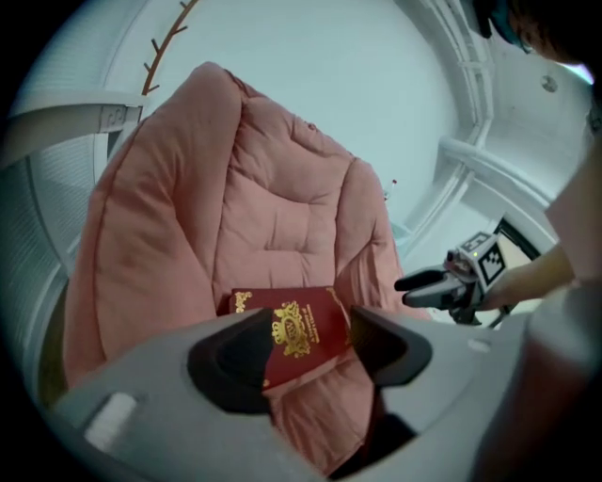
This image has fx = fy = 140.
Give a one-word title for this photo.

Gripper

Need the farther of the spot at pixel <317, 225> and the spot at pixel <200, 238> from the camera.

The spot at pixel <317, 225>.

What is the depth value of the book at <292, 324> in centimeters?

Roughly 24.5 cm.

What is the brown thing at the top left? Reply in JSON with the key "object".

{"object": "branch-like stand with short pegs"}

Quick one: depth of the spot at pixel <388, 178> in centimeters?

Roughly 127.4 cm.

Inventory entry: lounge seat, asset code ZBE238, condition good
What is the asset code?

The asset code is ZBE238.

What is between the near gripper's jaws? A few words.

a dark red booklet with gold markings

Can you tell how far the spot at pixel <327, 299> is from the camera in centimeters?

Roughly 34.2 cm.

